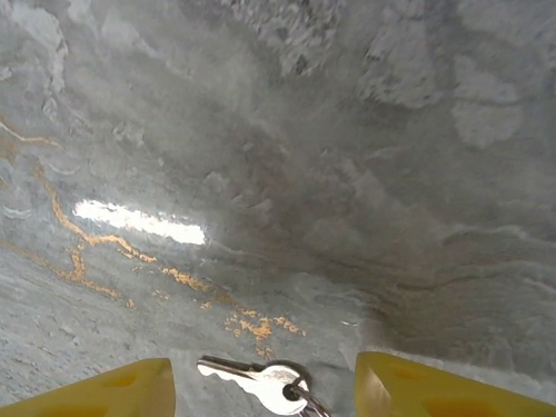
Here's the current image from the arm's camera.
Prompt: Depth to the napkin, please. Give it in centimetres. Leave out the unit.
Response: No napkin in this image.

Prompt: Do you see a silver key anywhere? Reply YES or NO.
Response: YES.

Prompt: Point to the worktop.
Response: 269,144

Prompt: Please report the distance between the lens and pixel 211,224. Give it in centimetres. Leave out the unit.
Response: 10.0

